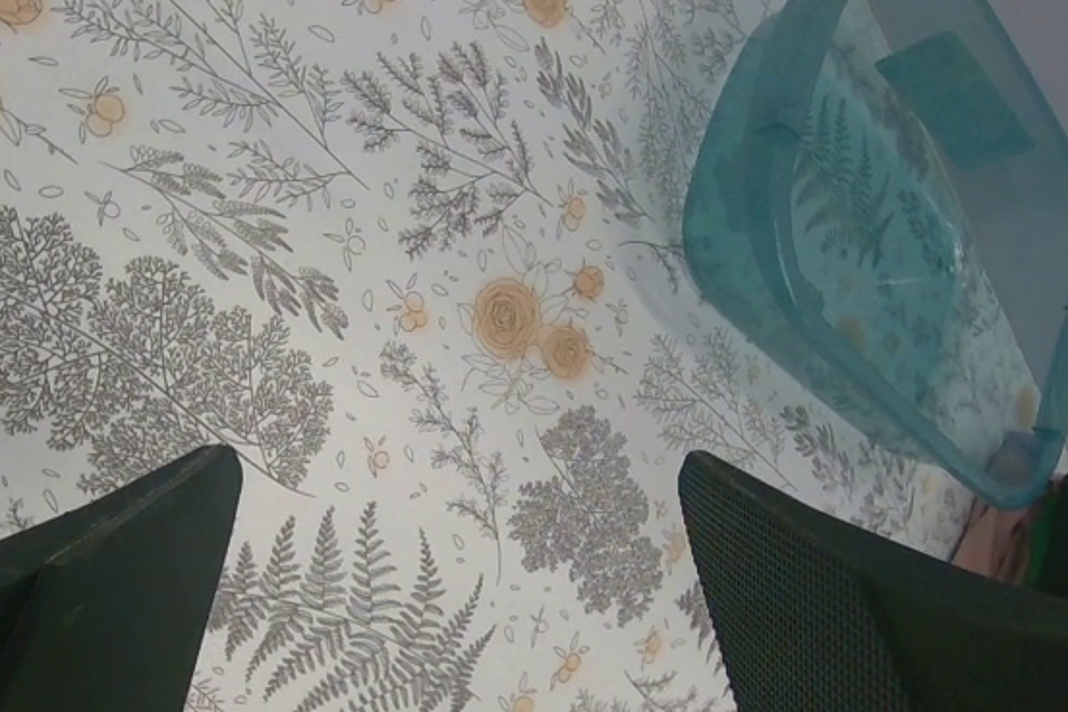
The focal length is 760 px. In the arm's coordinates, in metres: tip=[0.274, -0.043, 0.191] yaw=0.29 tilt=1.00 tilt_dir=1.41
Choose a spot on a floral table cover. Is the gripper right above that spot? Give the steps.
Floral table cover: at (309, 188)
Where the gripper would land: (205, 416)
Error right in the image ≈ 0.042 m
Error up in the image ≈ 0.093 m
Image right, in the arm's axes = (cos(yaw), sin(yaw)) = (cos(0.29), sin(0.29)) = (0.958, 0.286)
Image up, in the arm's axes = (-sin(yaw), cos(yaw)) = (-0.286, 0.958)
Move = error right × image right + error up × image up = 0.042 × (0.958, 0.286) + 0.093 × (-0.286, 0.958) = (0.014, 0.101) m
Target = tip + move = (0.274, -0.043) + (0.014, 0.101) = (0.288, 0.058) m
Distance to move = √(0.014² + 0.101²) = 0.102 m
Lined up (within 0.02 m)? 0.102 ≥ 0.02, so no
